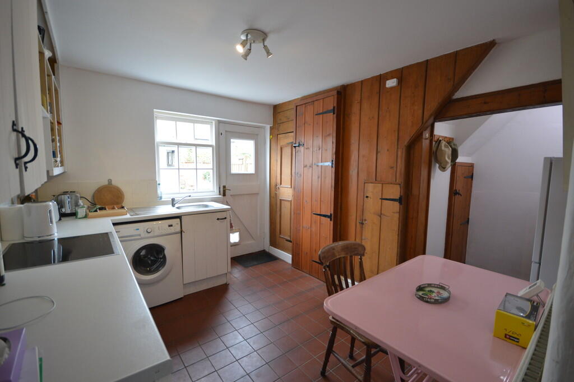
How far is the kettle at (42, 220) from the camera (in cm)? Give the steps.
Edge pixels: (40, 202), (40, 238)
Actual size: about 23.1 cm
Size in pixels = 238 - 202 = 36 px
Focal length: about 240 px
Depth = focal length * actual size / size in pixels = 240 * 23.1 / 36 = 154.0 cm
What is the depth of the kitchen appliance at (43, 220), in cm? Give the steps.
Edge pixels: (40, 202), (40, 238)
Actual size: about 23.1 cm
Size in pixels = 238 - 202 = 36 px
Depth = focal length * actual size / size in pixels = 240 * 23.1 / 36 = 154.0 cm
